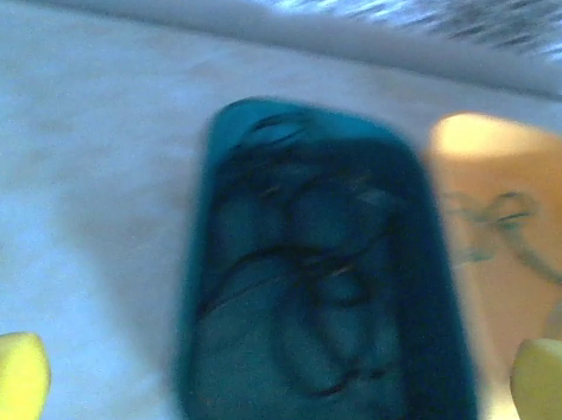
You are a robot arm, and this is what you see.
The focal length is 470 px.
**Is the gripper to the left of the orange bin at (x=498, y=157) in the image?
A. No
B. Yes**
B

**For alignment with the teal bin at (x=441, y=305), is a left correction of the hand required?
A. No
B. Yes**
A

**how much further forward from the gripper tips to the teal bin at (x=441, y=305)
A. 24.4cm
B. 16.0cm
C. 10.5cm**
B

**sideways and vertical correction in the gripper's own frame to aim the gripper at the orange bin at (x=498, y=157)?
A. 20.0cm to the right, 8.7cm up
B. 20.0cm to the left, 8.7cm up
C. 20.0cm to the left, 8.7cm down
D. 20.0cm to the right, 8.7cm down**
D

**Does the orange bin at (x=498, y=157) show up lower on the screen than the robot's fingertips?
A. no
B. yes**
A

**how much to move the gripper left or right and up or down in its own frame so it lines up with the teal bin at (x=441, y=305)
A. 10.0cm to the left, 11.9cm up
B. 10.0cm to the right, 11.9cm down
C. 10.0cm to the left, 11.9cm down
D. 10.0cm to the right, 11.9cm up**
B

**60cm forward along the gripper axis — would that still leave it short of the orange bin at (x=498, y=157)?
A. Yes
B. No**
B

